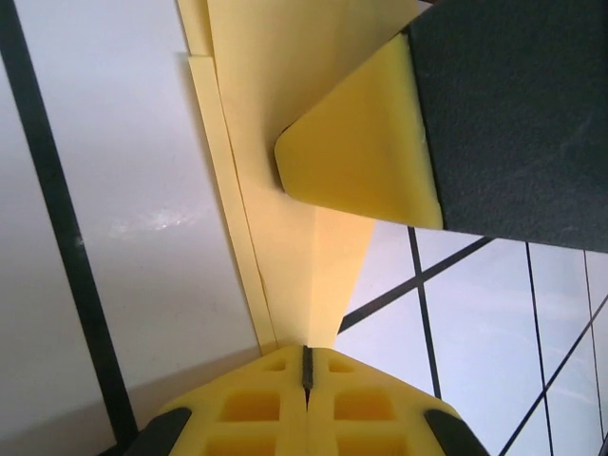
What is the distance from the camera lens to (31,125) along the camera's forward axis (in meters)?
0.063

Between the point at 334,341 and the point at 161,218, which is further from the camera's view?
the point at 334,341

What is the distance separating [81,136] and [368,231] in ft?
0.259

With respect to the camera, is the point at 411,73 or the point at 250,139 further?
the point at 250,139

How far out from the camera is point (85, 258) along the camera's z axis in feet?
0.221

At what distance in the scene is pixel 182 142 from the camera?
0.261 ft

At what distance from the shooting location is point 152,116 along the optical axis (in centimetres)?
7.5

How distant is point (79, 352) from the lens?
6.6 cm

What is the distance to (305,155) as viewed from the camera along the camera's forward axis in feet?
0.269

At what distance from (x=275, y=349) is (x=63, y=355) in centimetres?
4.6

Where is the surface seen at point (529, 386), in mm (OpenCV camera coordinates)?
(119, 82, 195)

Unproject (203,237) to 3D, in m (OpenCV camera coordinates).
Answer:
(-0.021, 0.001, 0.082)

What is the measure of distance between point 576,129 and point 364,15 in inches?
3.20

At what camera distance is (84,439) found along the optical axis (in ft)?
0.219

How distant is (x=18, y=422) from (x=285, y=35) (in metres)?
0.098

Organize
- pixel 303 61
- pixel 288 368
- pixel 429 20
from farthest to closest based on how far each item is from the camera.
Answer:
1. pixel 303 61
2. pixel 288 368
3. pixel 429 20

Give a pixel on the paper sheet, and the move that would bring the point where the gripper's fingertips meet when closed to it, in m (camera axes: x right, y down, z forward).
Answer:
(286, 66), offset (-0.005, -0.076, 0.003)

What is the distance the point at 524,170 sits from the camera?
0.061 metres
